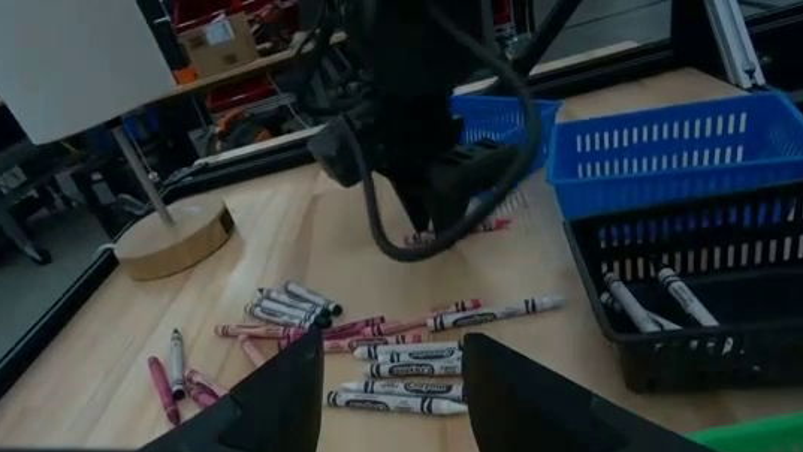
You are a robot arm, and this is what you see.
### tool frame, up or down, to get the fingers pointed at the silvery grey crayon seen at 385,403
down

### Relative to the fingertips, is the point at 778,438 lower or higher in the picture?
Lower

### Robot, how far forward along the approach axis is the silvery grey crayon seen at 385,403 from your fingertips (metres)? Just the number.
0.145

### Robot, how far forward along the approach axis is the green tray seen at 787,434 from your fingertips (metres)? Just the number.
0.037

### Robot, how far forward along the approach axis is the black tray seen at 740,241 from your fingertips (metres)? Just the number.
0.177

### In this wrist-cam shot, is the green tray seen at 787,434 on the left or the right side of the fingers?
right

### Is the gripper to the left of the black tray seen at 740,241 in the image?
Yes

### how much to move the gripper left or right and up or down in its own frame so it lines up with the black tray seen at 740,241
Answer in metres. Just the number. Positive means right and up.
[0.219, -0.024]

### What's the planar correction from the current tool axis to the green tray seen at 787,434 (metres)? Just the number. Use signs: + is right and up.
[0.135, -0.050]

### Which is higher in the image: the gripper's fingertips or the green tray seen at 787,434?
The gripper's fingertips

